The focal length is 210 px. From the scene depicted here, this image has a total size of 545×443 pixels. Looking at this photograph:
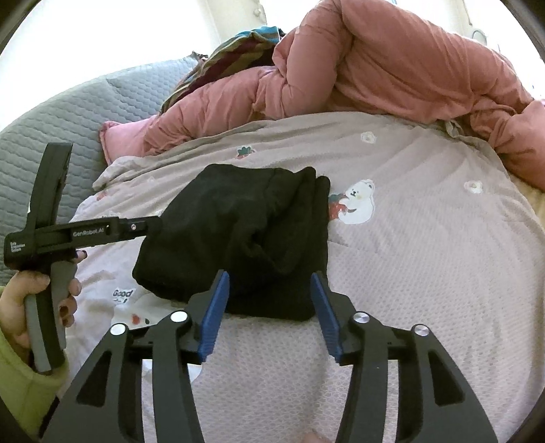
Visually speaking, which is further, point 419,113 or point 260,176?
point 419,113

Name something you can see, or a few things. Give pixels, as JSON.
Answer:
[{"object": "grey quilted headboard", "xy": [63, 119]}]

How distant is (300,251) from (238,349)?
105 mm

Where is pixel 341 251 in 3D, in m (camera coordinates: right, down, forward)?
(0.074, 0.032, 0.220)

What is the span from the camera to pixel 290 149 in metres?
0.445

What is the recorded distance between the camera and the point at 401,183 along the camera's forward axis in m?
0.270

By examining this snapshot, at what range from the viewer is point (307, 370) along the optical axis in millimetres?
128

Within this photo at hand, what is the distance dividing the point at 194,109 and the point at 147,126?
0.395 meters

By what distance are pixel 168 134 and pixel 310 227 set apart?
23.43 inches

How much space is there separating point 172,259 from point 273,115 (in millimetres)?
473

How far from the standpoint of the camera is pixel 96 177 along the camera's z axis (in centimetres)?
70.3

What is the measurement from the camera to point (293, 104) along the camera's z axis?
482 millimetres

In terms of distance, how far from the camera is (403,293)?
154 mm

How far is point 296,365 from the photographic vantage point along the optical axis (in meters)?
0.133

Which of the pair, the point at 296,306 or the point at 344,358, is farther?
the point at 296,306

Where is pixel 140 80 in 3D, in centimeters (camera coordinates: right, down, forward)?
(-81.5, -87.8, 92.2)

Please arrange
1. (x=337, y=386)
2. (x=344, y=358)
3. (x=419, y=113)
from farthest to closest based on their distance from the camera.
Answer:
(x=419, y=113) > (x=337, y=386) > (x=344, y=358)

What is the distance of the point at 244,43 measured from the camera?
495 mm
